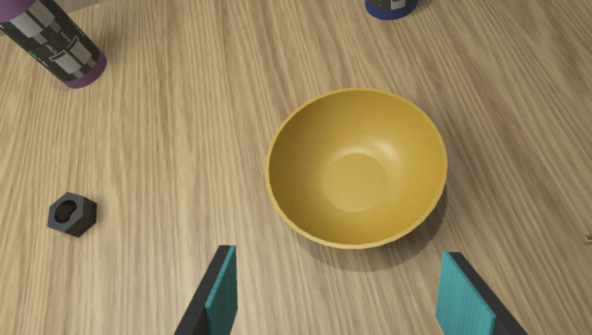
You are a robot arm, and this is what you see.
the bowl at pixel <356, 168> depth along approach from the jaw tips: 9.2 in.
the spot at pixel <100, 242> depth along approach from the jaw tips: 9.1 in.
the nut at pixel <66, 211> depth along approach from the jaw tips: 9.9 in.
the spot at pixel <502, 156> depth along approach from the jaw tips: 8.8 in.
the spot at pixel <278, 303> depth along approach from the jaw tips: 6.6 in.
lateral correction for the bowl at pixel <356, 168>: Right.
